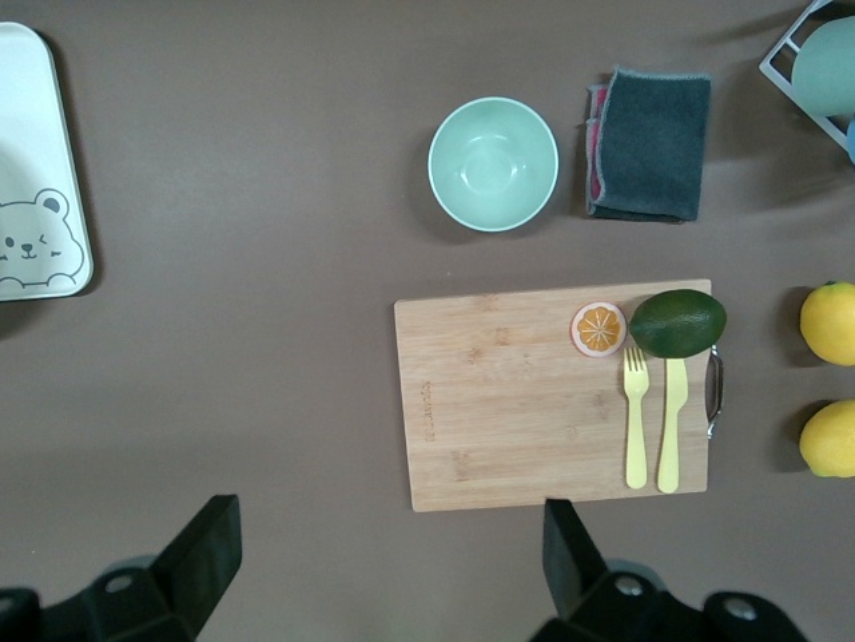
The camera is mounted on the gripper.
Relative to my gripper, is the cutting board at (515, 417) on the left or the right?
[A] left
[B] right
Answer:
[B] right
If I want the fingers aimed exactly at the orange slice at (597, 328), how do I shift them without going forward?
[A] left: 7.3 in / up: 0.4 in
[B] right: 7.3 in / up: 0.4 in
Answer:
[B] right: 7.3 in / up: 0.4 in
How much farther forward along the gripper's pointing direction is the cutting board at (515, 417) than the fingertips?
[A] 24.3 in
[B] 15.1 in
Answer:
[B] 15.1 in
At what distance from the camera does the orange slice at (597, 328) appear?
[A] 21.0 in
[B] 14.7 in
[C] 10.2 in
Answer:
[A] 21.0 in
